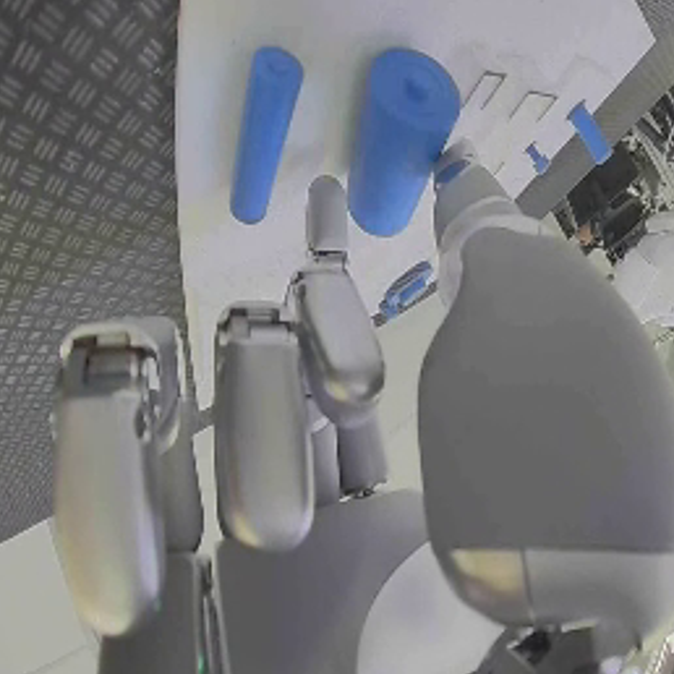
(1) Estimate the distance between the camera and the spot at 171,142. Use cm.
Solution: 10.5 cm.
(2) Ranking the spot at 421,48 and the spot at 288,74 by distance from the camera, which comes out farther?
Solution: The spot at 421,48.
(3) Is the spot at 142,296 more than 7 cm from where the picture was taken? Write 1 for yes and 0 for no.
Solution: 1
